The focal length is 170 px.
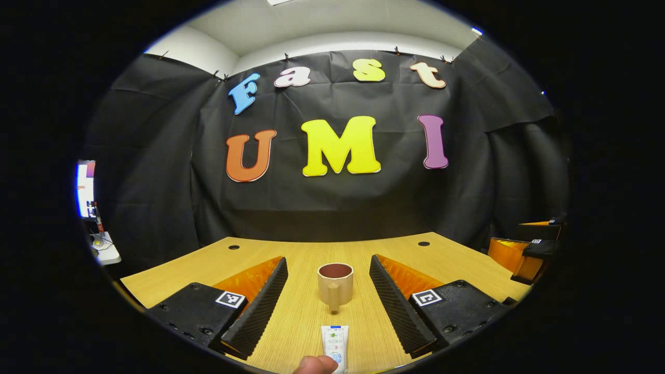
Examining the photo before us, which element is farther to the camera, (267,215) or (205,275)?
(267,215)

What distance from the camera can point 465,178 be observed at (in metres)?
0.643

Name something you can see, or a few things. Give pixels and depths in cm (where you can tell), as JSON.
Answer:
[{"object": "bright screen", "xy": [85, 187]}, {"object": "beige cup", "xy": [335, 285], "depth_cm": 26.0}, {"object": "wooden desktop", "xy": [312, 254], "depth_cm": 57.8}, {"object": "white toothpaste tube", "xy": [335, 344]}]

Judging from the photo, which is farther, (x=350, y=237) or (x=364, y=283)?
(x=350, y=237)

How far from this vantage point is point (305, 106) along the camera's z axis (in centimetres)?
70.4

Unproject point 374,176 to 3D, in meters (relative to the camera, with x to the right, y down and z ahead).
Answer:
(0.184, -0.070, 0.686)

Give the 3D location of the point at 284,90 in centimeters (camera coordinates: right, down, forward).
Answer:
(-24.7, -60.9, 71.5)

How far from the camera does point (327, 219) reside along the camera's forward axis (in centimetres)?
70.4

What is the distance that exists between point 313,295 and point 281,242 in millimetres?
411

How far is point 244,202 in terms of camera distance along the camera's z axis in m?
0.710

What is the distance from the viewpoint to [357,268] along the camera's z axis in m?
0.460

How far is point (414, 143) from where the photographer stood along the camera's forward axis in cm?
66.0

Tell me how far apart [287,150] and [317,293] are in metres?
0.642

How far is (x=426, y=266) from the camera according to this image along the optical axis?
0.404 meters

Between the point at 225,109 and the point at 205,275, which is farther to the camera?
the point at 225,109

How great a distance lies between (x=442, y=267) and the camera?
0.376 metres

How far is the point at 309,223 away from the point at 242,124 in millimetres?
674

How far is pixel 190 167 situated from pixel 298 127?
2.089 feet
